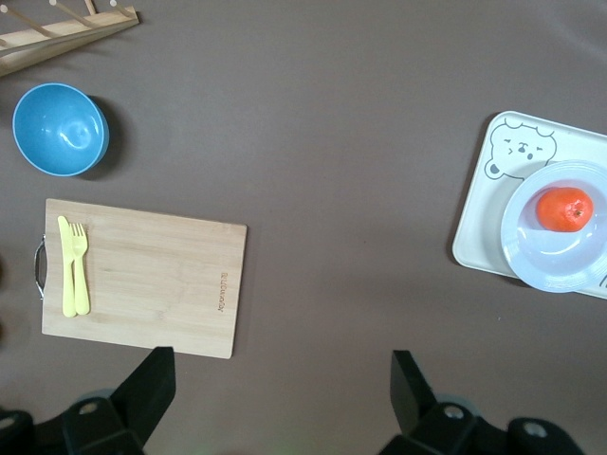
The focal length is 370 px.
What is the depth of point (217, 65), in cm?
58.1
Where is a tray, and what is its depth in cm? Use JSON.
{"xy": [538, 142], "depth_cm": 60.6}
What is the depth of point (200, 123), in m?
0.594
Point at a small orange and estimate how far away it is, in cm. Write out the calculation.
Position in the image: (563, 210)
Edge pixels: (564, 187), (564, 231)
Size in pixels = 231 - 187 = 44 px
Real size ≈ 7.1 cm
Distance = focal length * real size / size in pixels = 370 * 7.1 / 44 = 59.7 cm
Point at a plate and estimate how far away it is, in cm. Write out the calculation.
Position in the image: (553, 261)
Edge pixels: (553, 164), (553, 291)
Size in pixels = 291 - 164 = 127 px
Real size ≈ 21.4 cm
Distance = focal length * real size / size in pixels = 370 * 21.4 / 127 = 62.3 cm
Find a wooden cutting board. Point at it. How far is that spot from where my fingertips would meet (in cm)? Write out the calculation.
Where the fingertips would meet: pixel (283, 370), depth ≈ 16.4 cm
Wooden cutting board: pixel (165, 272), depth ≈ 61.9 cm
Ahead = object depth - fingertip depth = 61.9 - 16.4 = 45.5 cm
Right of the fingertips ≈ -22.8 cm
Down from the fingertips ≈ 0.7 cm
Total distance = sqrt(ahead^2 + right^2 + down^2) = sqrt(45.5^2 + (-22.8)^2 + 0.7^2) = 50.9 cm
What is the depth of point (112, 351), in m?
0.650
